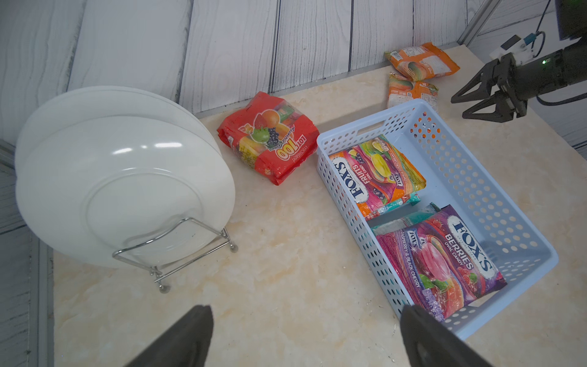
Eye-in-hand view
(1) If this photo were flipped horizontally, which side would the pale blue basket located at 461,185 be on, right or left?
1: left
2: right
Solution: 1
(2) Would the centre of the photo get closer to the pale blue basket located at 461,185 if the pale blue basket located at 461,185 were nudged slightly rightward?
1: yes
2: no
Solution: 2
